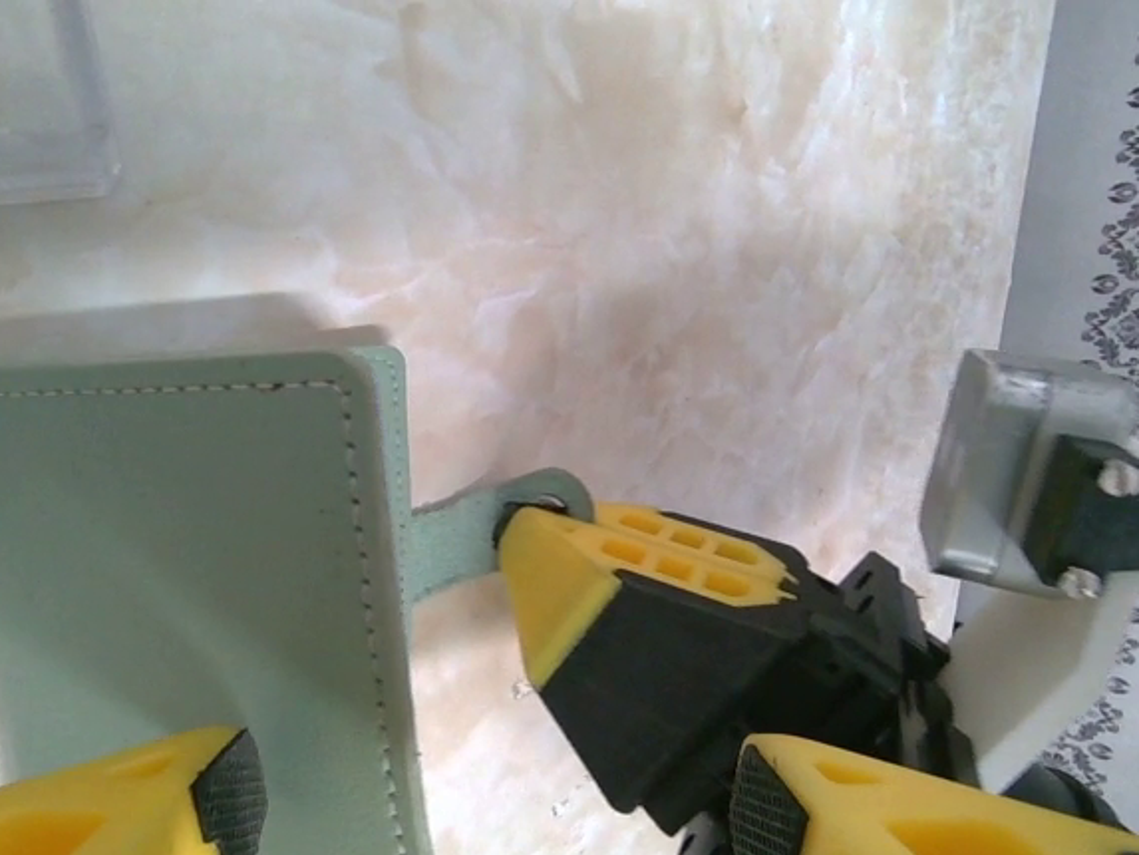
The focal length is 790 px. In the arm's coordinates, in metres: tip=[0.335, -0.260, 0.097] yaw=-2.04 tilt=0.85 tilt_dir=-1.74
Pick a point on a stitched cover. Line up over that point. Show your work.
Stitched cover: at (167, 577)
Where the gripper would land: (181, 597)
Gap right in the picture ≈ -0.020 m
Gap up in the picture ≈ 0.020 m
Picture right, in the arm's axes = (cos(yaw), sin(yaw)) = (cos(-2.04), sin(-2.04)) = (-0.452, -0.892)
Picture up, in the arm's axes = (-sin(yaw), cos(yaw)) = (0.892, -0.452)
Move = gap right * picture right + gap up * picture up = -0.020 * (-0.452, -0.892) + 0.020 * (0.892, -0.452) = (0.027, 0.009) m
New position = tip + move = (0.335, -0.260) + (0.027, 0.009) = (0.362, -0.251) m
Distance to move = sqrt(0.027^2 + 0.009^2) = 0.028 m
Lined up before the move (within 0.02 m)? 0.028 >= 0.02, so no
